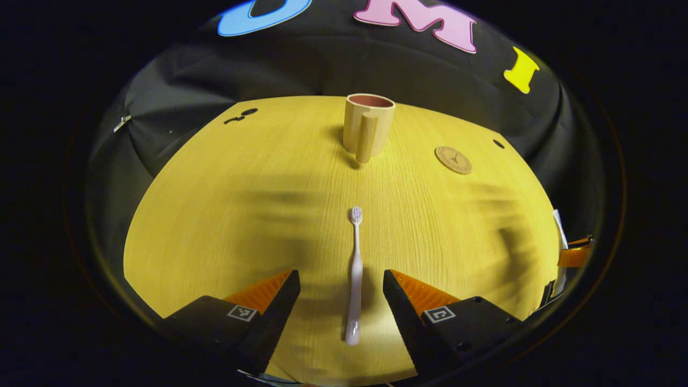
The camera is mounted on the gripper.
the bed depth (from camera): Not found
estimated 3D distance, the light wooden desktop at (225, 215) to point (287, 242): 4 in
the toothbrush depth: 6 in
